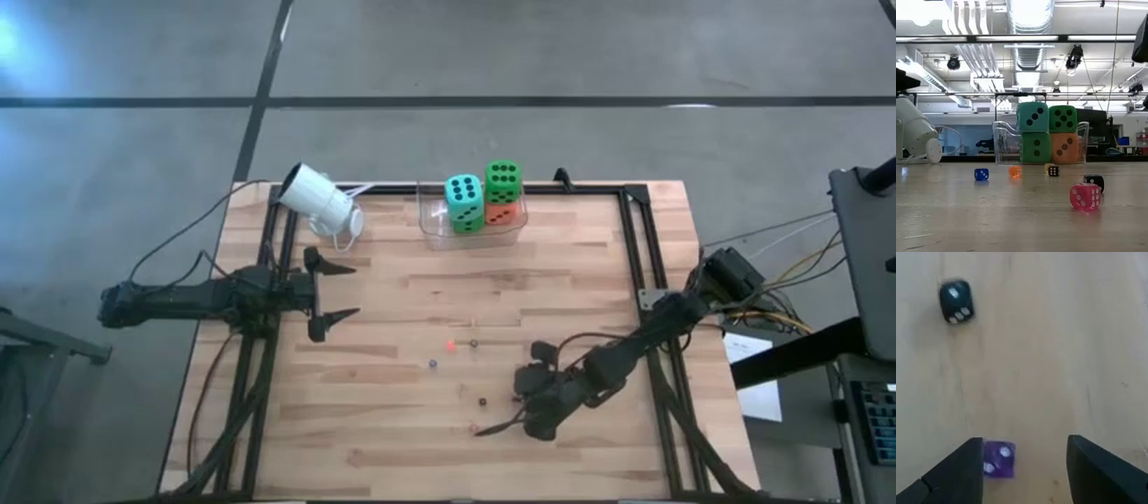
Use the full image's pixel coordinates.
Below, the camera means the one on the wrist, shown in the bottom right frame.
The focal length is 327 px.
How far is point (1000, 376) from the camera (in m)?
0.138
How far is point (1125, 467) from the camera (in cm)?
8.2
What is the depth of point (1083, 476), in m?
0.097
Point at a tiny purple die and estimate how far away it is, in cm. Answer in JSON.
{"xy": [1000, 459], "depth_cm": 11.7}
